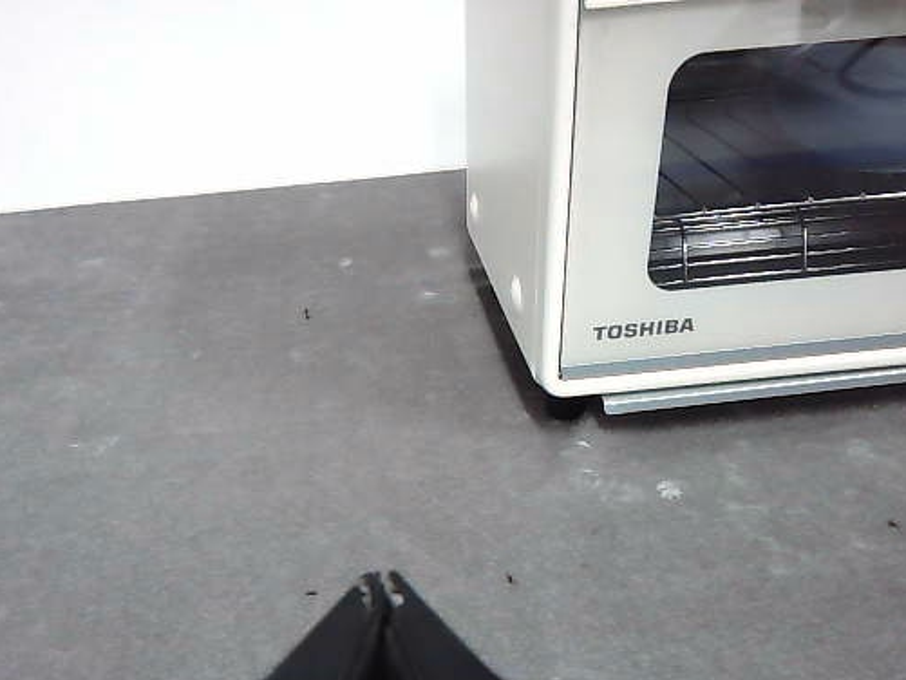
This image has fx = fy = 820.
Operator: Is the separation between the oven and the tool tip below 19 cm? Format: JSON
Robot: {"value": false}
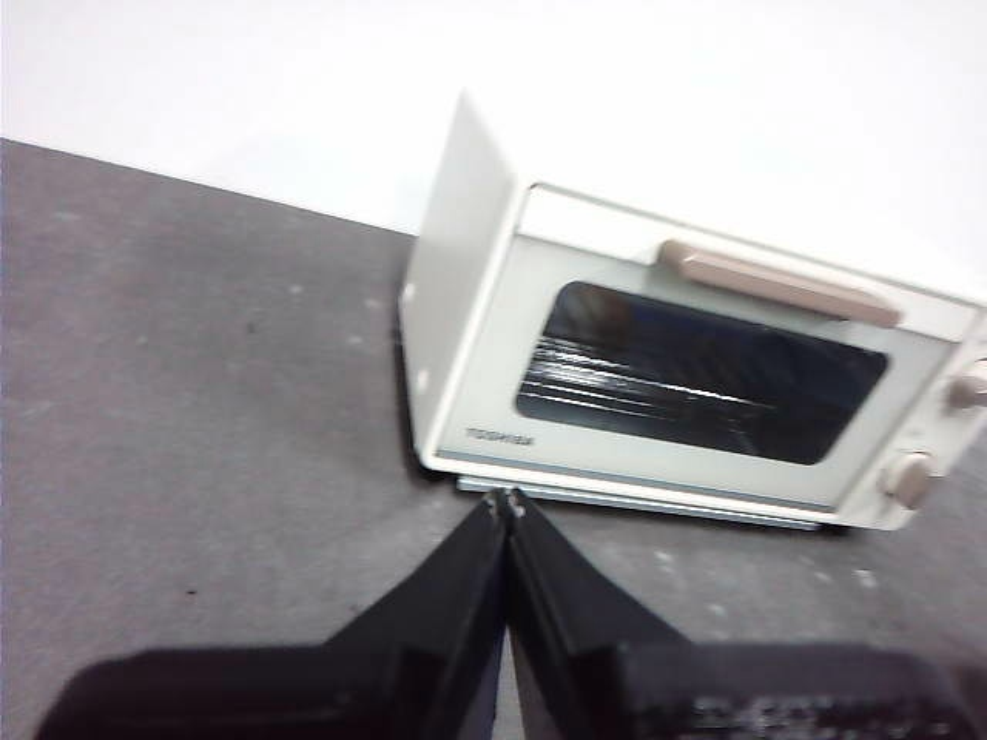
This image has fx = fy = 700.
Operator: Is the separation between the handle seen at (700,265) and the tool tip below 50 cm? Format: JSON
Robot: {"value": true}
